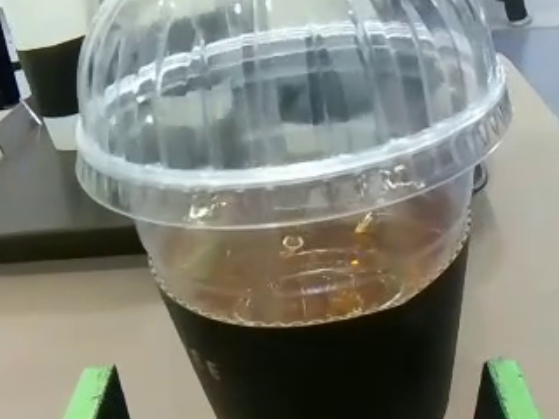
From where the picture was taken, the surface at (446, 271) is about 5.0 inches away.
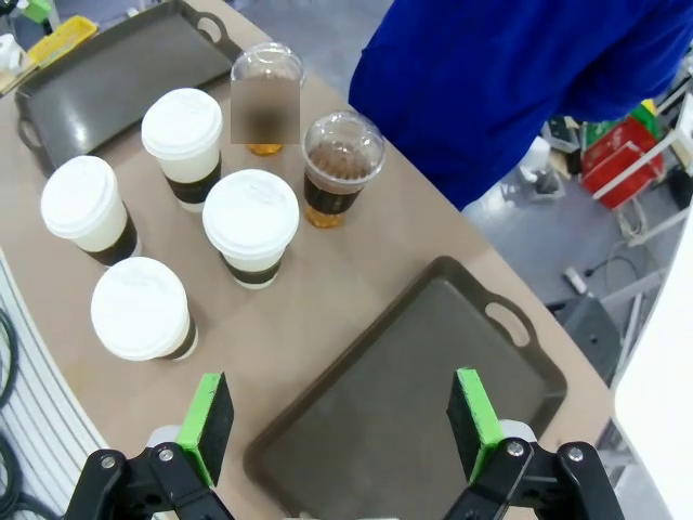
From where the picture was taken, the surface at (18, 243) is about 17.2 inches away.
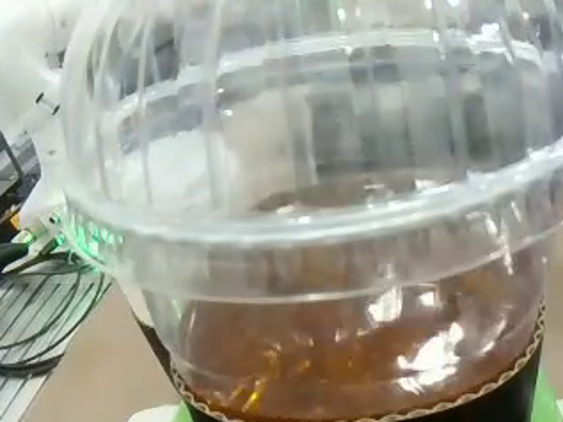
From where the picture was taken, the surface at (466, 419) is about 3.7 inches away.
